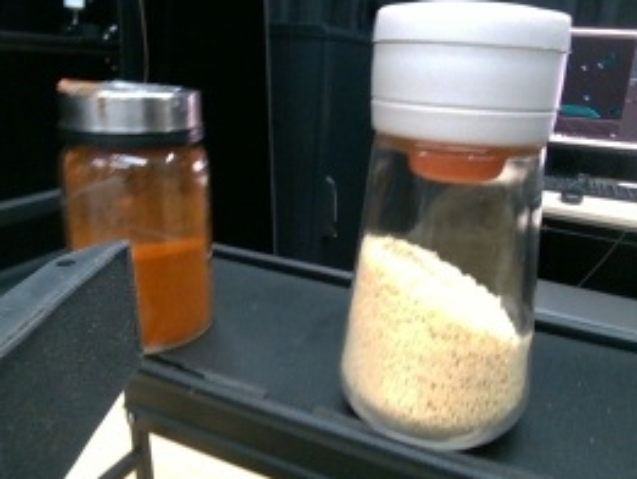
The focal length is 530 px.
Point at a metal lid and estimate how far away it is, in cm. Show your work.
Position in the image: (115, 106)
Edge pixels: (59, 106), (198, 109)
Span in pixels = sqrt((198 - 59)^2 + (109 - 106)^2) = 139 px
Real span: about 5.3 cm
Depth = focal length * real span / span in pixels = 530 * 5.3 / 139 = 20.2 cm
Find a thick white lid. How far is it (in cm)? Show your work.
Position in the image: (469, 54)
Edge pixels: (465, 143), (474, 2)
Span in pixels = sqrt((474 - 465)^2 + (143 - 2)^2) = 141 px
Real span: about 4.0 cm
Depth = focal length * real span / span in pixels = 530 * 4.0 / 141 = 15.0 cm
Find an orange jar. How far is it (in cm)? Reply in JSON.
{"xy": [135, 169], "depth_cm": 20.8}
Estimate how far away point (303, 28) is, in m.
1.473
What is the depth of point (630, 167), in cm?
169.6
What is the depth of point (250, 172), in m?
1.391
